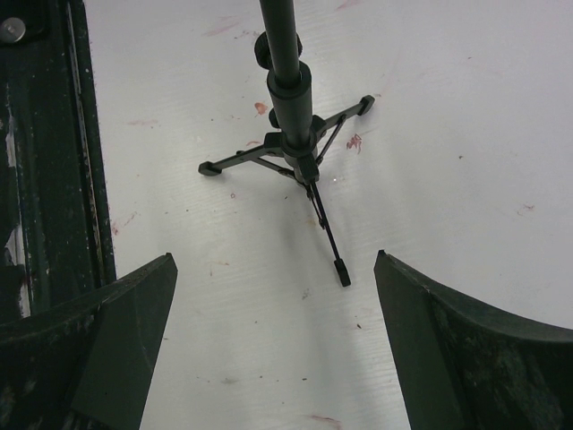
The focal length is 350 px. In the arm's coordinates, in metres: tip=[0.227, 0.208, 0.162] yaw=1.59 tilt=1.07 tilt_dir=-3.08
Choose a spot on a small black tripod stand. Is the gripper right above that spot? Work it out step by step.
Small black tripod stand: at (277, 47)
Where the gripper would land: (296, 275)
Gap right in the image ≈ 0.007 m, after correcting for the viewing angle (in raw pixels, the point is left of the landing spot)
Gap up in the image ≈ 0.072 m
Image right, in the arm's axes = (cos(yaw), sin(yaw)) = (cos(1.59), sin(1.59)) = (-0.019, 1.000)
Image up, in the arm's axes = (-sin(yaw), cos(yaw)) = (-1.000, -0.019)
Move = gap right * image right + gap up * image up = 0.007 * (-0.019, 1.000) + 0.072 * (-1.000, -0.019) = (-0.072, 0.006) m
New position = tip + move = (0.227, 0.208) + (-0.072, 0.006) = (0.155, 0.214) m
Distance to move = sqrt((-0.072)^2 + 0.006^2) = 0.072 m
Lined up (within 0.02 m)? 0.072 >= 0.02, so no
